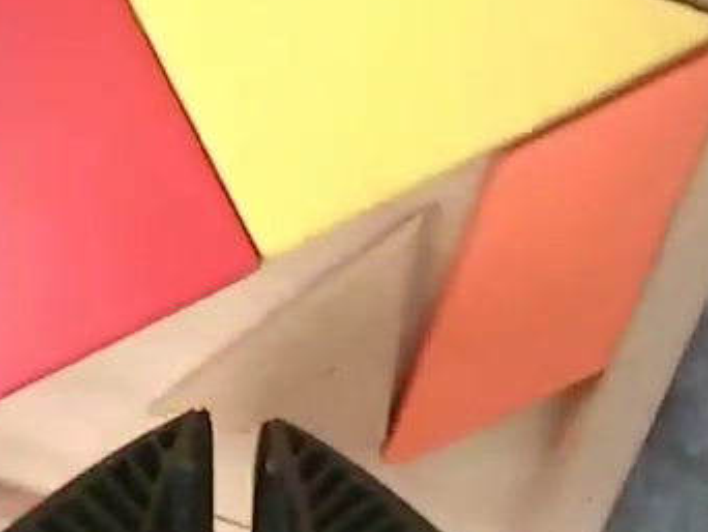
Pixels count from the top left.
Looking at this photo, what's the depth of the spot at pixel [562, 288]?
134 millimeters.
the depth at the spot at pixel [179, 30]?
123 millimeters.
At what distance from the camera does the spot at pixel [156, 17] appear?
122 millimeters.
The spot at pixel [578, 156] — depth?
130 millimeters.
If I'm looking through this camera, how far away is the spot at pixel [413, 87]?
126 millimeters.
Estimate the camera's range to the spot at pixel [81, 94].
124 millimeters.
